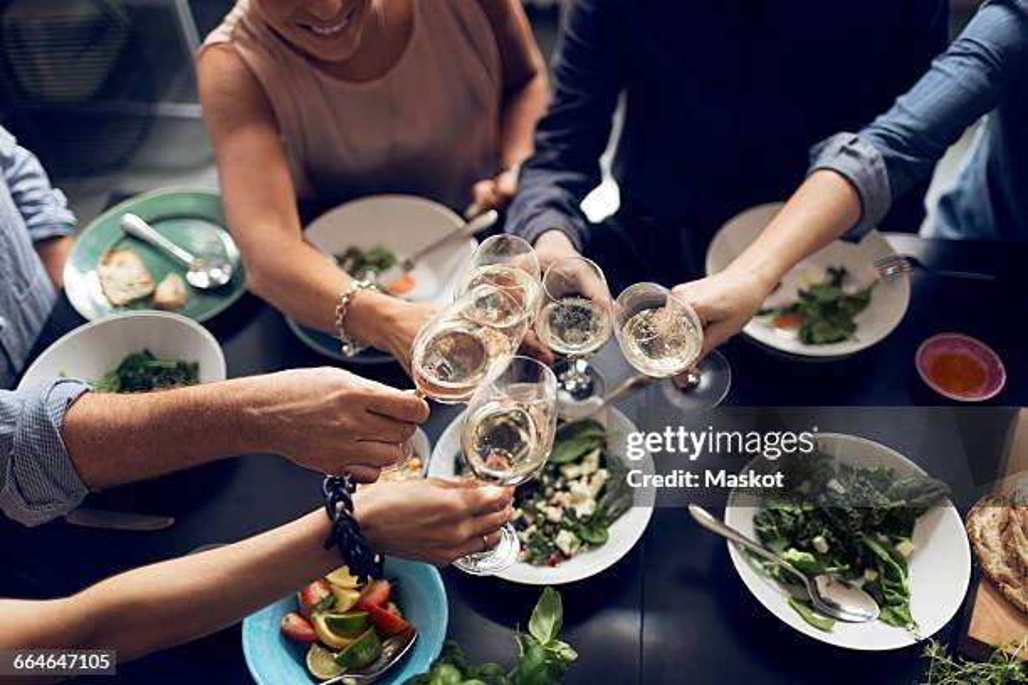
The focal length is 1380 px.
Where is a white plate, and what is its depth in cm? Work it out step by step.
Location: (924, 563)
Edges: (728, 543), (970, 573)
Span in pixels = sqrt((970 - 728)**2 + (573 - 543)**2) = 244 px
True span ~ 26.0 cm
Depth = focal length * true span / span in pixels = 1380 * 26.0 / 244 = 147.0 cm
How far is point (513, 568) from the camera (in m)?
1.49
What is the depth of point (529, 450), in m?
1.43
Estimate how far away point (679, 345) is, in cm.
152.9
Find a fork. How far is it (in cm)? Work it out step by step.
Location: (909, 262)
Edges: (875, 264), (998, 277)
Span in pixels = sqrt((998 - 875)**2 + (277 - 264)**2) = 124 px
True span ~ 15.3 cm
Depth = focal length * true span / span in pixels = 1380 * 15.3 / 124 = 170.3 cm
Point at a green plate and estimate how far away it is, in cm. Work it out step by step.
Location: (175, 225)
Edges: (64, 269), (229, 235)
Span in pixels = sqrt((229 - 64)**2 + (269 - 235)**2) = 168 px
True span ~ 22.7 cm
Depth = focal length * true span / span in pixels = 1380 * 22.7 / 168 = 186.5 cm
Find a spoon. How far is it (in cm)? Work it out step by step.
Location: (817, 590)
Edges: (689, 509), (874, 618)
Span in pixels = sqrt((874 - 689)**2 + (618 - 509)**2) = 215 px
True span ~ 22.8 cm
Depth = focal length * true span / span in pixels = 1380 * 22.8 / 215 = 146.3 cm
